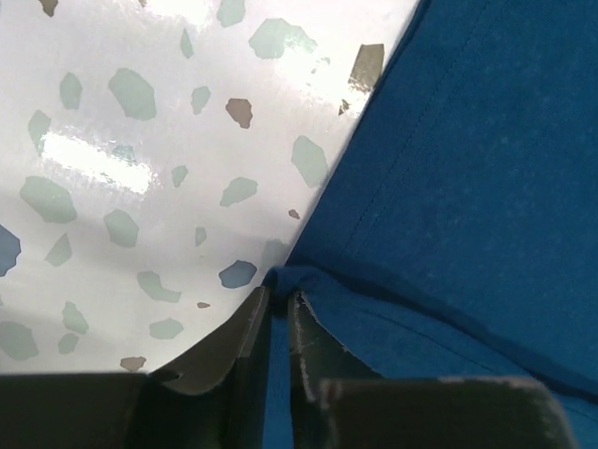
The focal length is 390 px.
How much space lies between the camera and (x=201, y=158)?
0.473 ft

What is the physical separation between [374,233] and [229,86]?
80 mm

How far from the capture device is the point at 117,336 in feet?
0.546

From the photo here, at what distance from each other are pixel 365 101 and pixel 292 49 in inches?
1.26

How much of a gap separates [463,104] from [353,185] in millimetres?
52

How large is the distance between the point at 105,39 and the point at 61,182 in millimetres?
52

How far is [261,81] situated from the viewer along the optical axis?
137mm

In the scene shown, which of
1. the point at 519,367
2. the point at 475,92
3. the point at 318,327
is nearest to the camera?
the point at 318,327

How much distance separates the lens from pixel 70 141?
0.136 metres

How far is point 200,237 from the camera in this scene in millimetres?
155

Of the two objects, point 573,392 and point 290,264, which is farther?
point 573,392

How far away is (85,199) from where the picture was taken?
144mm

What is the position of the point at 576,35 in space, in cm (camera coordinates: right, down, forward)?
(10.3, -7.0, 14.6)

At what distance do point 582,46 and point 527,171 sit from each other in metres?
0.049

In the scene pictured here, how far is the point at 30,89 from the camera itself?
0.129 m

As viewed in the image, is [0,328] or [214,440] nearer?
[214,440]

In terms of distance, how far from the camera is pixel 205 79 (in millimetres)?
135

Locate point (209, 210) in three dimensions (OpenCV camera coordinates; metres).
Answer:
(-0.034, -0.005, 0.152)

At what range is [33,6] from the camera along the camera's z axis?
12.1 centimetres

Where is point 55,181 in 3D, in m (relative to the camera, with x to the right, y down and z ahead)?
(-0.087, -0.015, 0.140)

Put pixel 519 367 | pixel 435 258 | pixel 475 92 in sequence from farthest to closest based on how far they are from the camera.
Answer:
pixel 519 367
pixel 435 258
pixel 475 92

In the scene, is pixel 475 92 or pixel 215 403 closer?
pixel 215 403

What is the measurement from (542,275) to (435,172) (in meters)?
0.080
